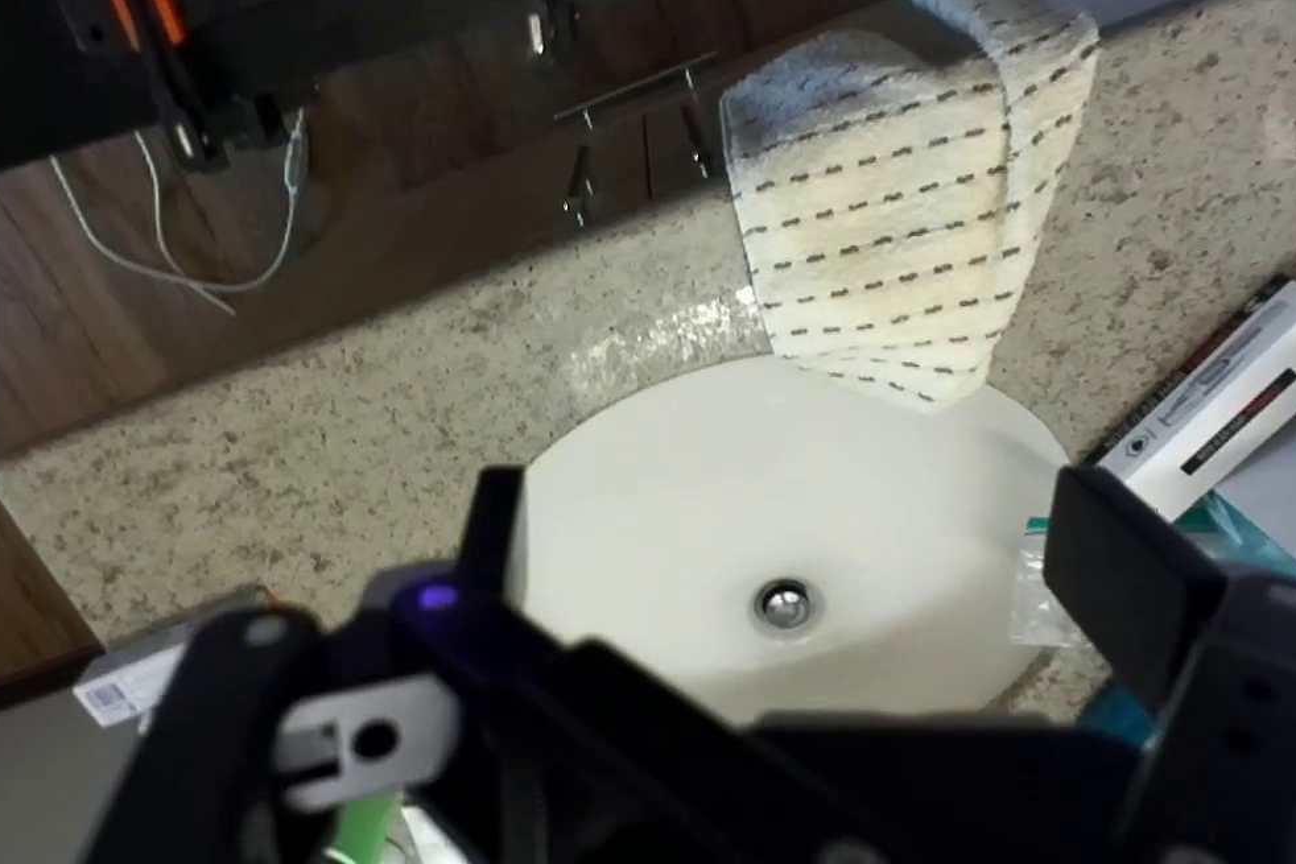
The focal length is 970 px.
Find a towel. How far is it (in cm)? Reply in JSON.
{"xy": [896, 156], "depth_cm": 50.5}
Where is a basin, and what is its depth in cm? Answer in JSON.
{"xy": [774, 523], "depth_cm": 72.6}
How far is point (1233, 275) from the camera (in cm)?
53.3
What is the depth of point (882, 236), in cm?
51.2
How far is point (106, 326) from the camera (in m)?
1.483
